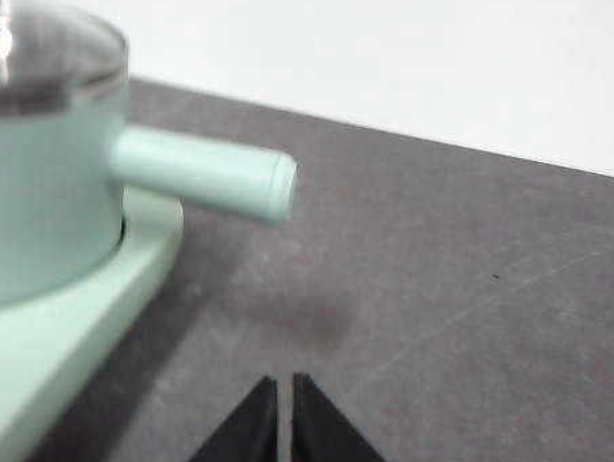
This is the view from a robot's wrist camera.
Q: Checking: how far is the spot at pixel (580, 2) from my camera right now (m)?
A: 0.631 metres
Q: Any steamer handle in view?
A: yes
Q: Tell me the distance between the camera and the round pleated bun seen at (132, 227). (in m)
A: There isn't a round pleated bun in this view.
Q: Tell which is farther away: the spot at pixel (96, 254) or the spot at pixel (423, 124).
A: the spot at pixel (423, 124)
